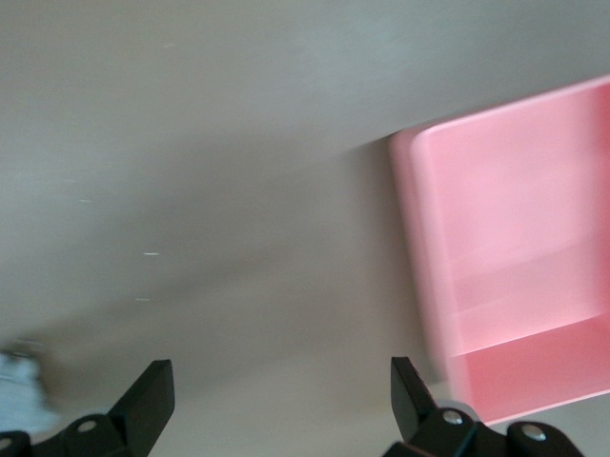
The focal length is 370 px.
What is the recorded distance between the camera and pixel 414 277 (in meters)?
0.44

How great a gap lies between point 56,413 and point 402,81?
569 mm

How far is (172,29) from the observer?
0.34 m

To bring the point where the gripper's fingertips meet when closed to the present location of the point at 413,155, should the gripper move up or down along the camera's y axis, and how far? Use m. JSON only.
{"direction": "up", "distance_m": 0.121}

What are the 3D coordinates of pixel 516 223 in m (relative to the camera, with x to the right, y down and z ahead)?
(0.245, -0.008, 0.430)

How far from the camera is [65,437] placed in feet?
0.33

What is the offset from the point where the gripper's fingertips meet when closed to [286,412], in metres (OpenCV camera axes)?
(-0.017, 0.184, 0.325)

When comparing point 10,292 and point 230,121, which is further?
point 10,292

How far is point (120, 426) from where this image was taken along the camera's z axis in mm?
111

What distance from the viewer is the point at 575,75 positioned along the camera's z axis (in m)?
0.38

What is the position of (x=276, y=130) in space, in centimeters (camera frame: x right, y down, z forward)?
(-3.1, -10.1, 37.6)

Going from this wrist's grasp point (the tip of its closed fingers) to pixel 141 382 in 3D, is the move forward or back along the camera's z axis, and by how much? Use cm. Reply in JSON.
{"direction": "back", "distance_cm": 3.5}

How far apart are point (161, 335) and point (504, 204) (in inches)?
16.95

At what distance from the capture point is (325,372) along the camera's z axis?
473 mm

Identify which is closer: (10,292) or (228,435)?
(10,292)

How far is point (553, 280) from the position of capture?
0.46 meters

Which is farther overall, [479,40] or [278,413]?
[278,413]

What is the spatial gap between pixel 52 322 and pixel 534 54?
1.965 feet

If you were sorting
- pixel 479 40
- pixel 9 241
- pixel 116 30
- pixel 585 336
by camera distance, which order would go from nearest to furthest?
pixel 116 30 → pixel 479 40 → pixel 9 241 → pixel 585 336

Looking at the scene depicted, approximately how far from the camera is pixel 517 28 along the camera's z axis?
0.36 metres

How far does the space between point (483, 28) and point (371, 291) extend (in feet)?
0.99

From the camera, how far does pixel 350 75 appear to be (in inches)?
14.36

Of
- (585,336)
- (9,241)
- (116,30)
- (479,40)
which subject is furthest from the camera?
(585,336)

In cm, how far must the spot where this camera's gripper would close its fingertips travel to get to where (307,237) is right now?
25.6

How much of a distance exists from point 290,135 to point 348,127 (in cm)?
6.1

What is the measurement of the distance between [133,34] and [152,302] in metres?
0.28

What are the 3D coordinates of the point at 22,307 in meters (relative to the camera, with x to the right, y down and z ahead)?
(-0.322, 0.088, 0.413)
